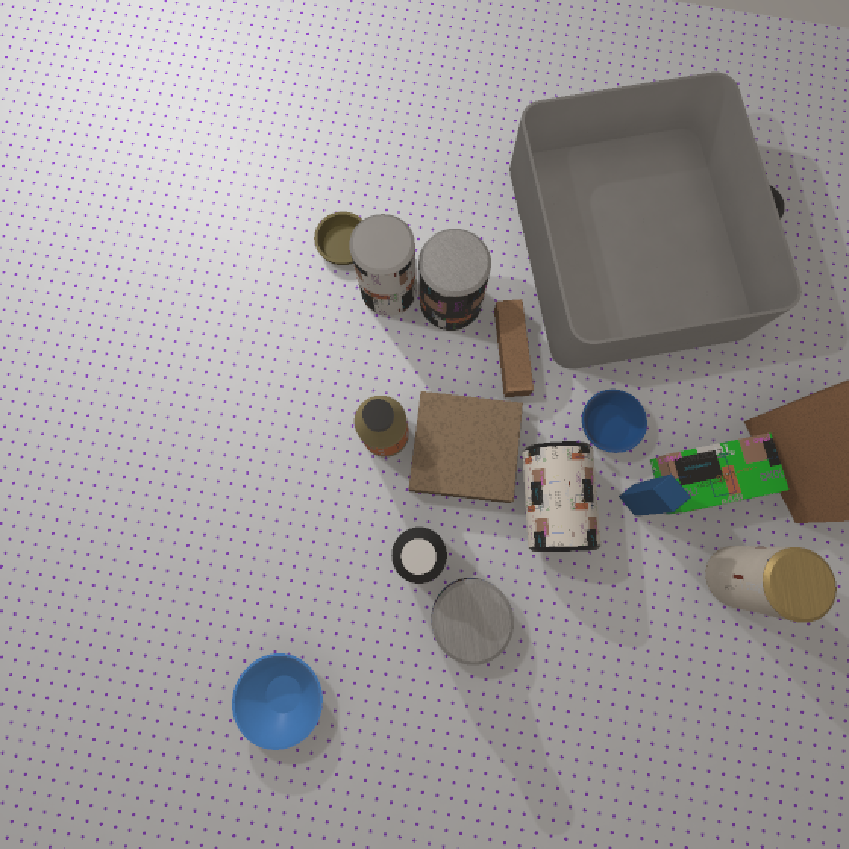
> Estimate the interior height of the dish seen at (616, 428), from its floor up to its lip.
0.8 inches
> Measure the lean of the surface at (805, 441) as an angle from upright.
0 deg
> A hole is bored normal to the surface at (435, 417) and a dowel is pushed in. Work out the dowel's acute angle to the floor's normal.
0 deg
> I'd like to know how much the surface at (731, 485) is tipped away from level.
0 deg
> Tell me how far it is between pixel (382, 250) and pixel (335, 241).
6.0 inches
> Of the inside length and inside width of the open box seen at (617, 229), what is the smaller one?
9.4 inches
